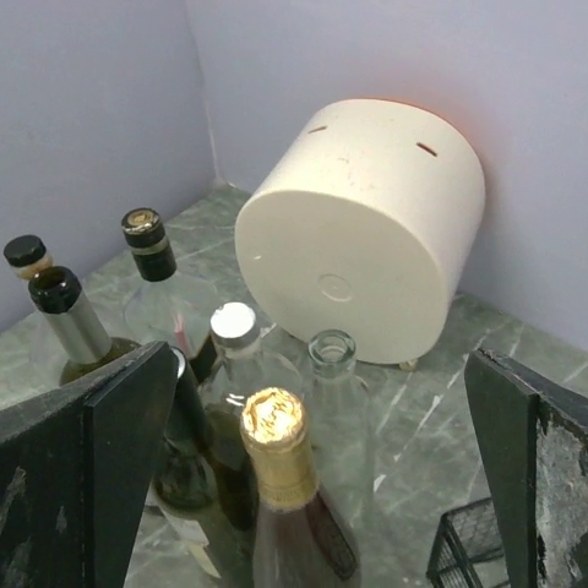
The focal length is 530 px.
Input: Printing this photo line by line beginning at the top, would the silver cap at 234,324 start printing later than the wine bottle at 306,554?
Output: No
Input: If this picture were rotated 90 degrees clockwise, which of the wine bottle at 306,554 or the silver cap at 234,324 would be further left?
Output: The wine bottle
